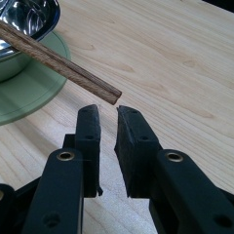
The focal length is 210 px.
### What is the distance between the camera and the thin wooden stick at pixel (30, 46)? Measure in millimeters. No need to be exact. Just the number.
119

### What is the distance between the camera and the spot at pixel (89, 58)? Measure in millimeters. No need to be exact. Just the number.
217

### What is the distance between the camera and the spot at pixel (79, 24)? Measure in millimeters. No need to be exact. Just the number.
252

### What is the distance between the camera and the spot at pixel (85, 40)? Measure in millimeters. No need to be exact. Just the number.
234

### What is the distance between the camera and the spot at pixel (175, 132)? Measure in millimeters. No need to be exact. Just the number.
179

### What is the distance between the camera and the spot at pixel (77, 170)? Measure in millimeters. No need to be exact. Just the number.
63

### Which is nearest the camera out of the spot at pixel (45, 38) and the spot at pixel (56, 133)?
spot at pixel (56, 133)

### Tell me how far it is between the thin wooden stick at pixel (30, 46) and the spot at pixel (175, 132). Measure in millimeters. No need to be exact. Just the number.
126

